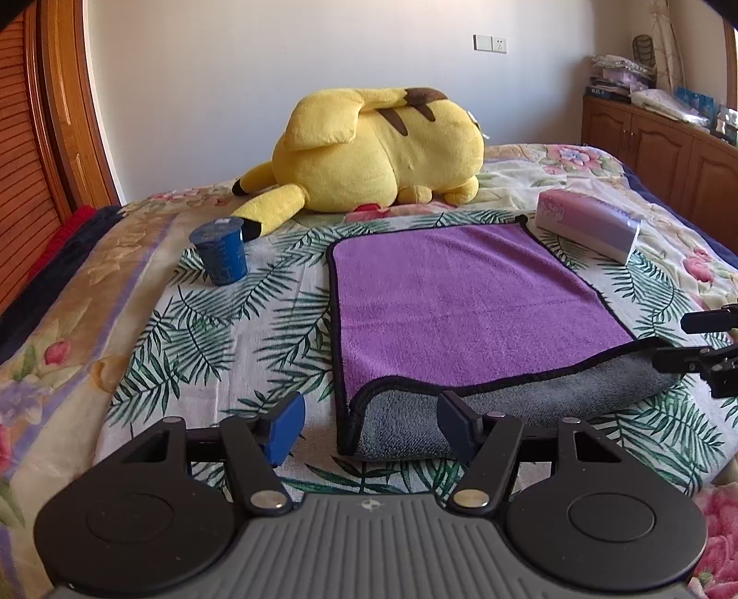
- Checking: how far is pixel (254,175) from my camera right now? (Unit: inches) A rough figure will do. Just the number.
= 25
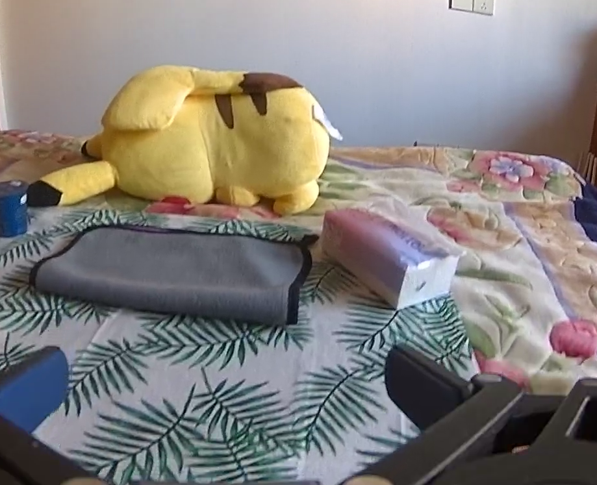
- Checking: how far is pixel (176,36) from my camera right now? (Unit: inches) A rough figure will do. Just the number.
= 65
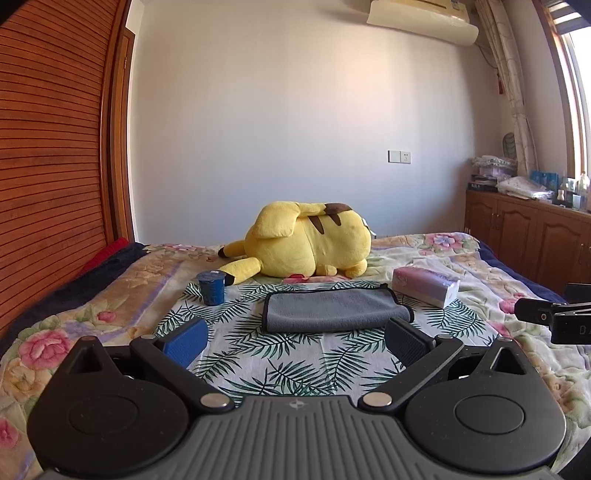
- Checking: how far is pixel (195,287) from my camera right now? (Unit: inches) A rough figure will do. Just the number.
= 27
